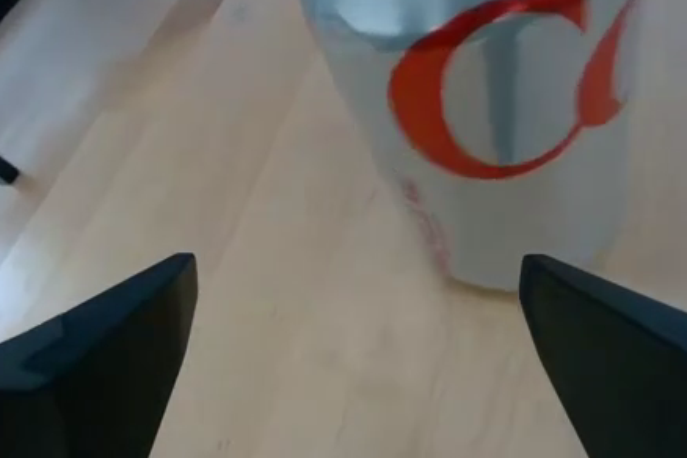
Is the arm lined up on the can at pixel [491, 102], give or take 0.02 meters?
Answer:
no
